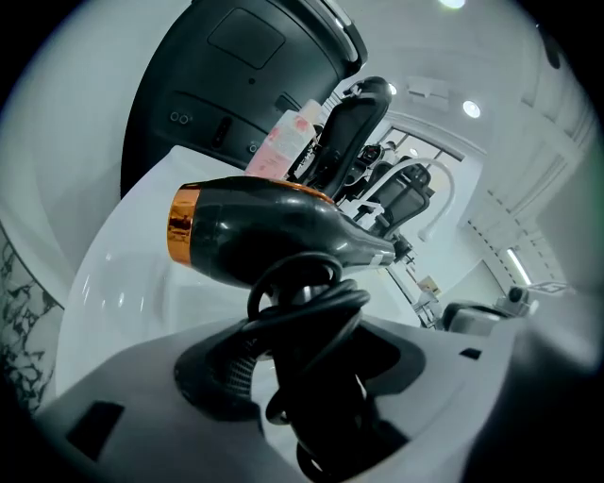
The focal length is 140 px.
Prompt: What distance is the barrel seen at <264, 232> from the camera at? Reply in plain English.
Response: It's about 9.3 cm away.

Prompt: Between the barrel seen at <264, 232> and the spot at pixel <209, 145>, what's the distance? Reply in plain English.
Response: Around 41.2 cm.

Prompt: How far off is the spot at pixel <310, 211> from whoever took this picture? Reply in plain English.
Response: About 9.7 cm.

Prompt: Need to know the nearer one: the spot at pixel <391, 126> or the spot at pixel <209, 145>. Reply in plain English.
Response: The closer one is the spot at pixel <209, 145>.

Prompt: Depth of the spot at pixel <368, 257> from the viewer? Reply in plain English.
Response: It's 13.6 cm away.

